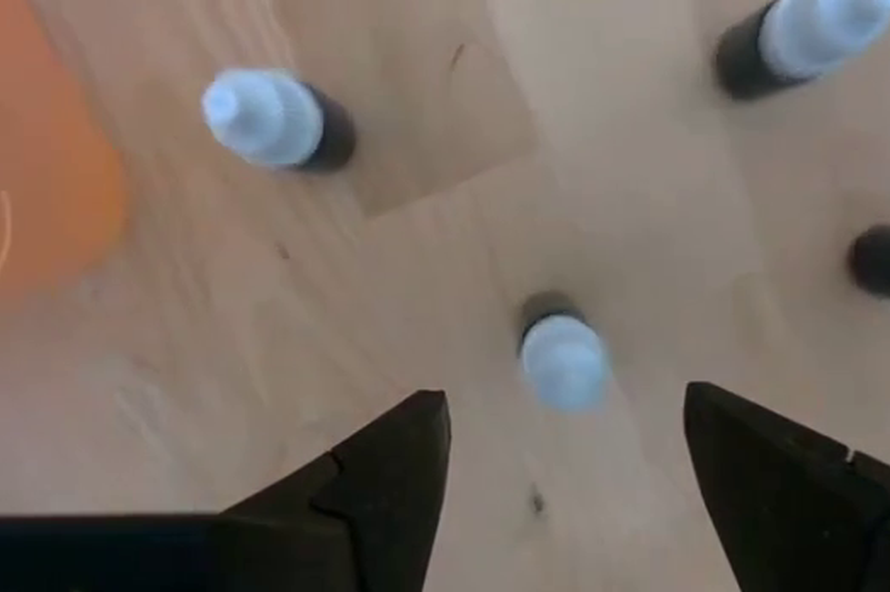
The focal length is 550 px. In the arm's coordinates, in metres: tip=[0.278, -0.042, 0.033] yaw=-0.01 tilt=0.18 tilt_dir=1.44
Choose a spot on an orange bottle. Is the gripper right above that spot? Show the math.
Orange bottle: pixel (46, 179)
Going straight down, the gripper lands at: (571, 402)
Gap right in the picture: about -0.123 m
Gap up in the picture: about 0.046 m
Picture right, in the arm's axes = (cos(yaw), sin(yaw)) = (cos(-0.01), sin(-0.01)) = (1.000, -0.010)
Picture up, in the arm's axes = (-sin(yaw), cos(yaw)) = (0.010, 1.000)
Move = gap right * picture right + gap up * picture up = -0.123 * (1.000, -0.010) + 0.046 * (0.010, 1.000) = (-0.123, 0.047) m
Target = tip + move = (0.278, -0.042) + (-0.123, 0.047) = (0.155, 0.005) m
Length of the move = sqrt((-0.123)^2 + 0.047^2) = 0.132 m
Lined up (within 0.02 m)? 0.132 >= 0.02, so no
